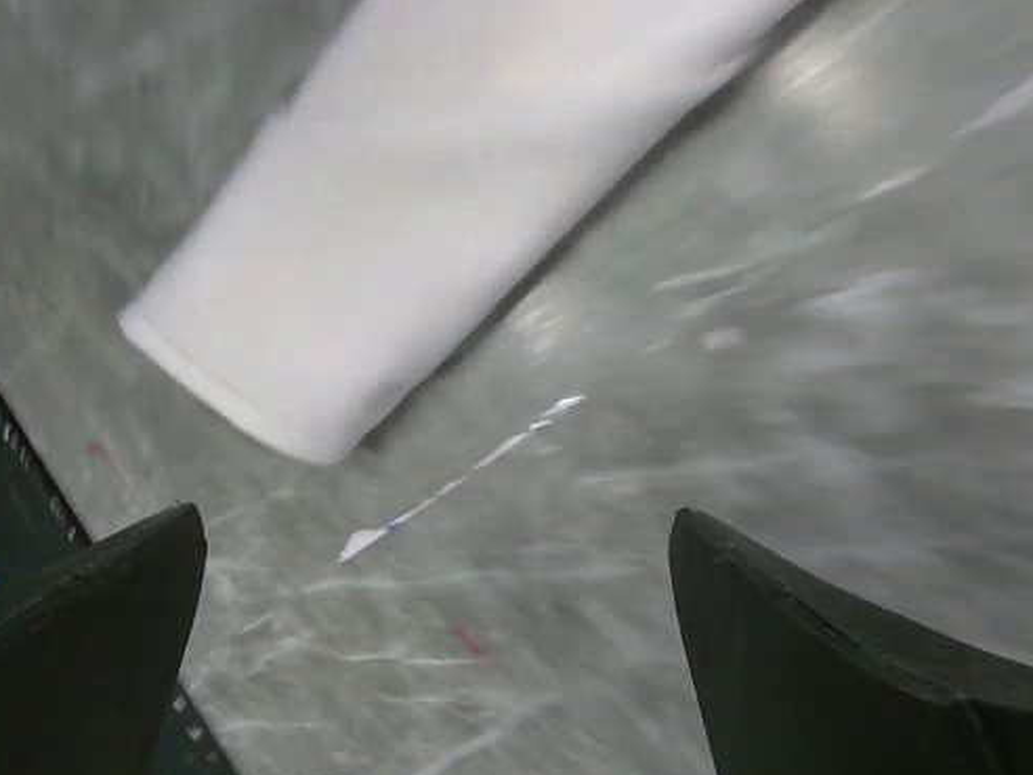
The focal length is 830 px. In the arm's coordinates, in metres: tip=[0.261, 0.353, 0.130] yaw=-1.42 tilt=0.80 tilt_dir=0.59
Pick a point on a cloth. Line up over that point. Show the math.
Cloth: at (509, 66)
Spot straight below the gripper: (595, 431)
Error right in the picture: about -0.019 m
Error up in the picture: about 0.101 m
Picture right, in the arm's axes = (cos(yaw), sin(yaw)) = (cos(-1.42), sin(-1.42)) = (0.150, -0.989)
Picture up, in the arm's axes = (-sin(yaw), cos(yaw)) = (0.989, 0.150)
Move = error right * picture right + error up * picture up = -0.019 * (0.150, -0.989) + 0.101 * (0.989, 0.150) = (0.097, 0.034) m
New position = tip + move = (0.261, 0.353) + (0.097, 0.034) = (0.358, 0.387) m
Distance to move = sqrt(0.097^2 + 0.034^2) = 0.103 m
Lined up already (within 0.02 m)? 0.103 >= 0.02, so no
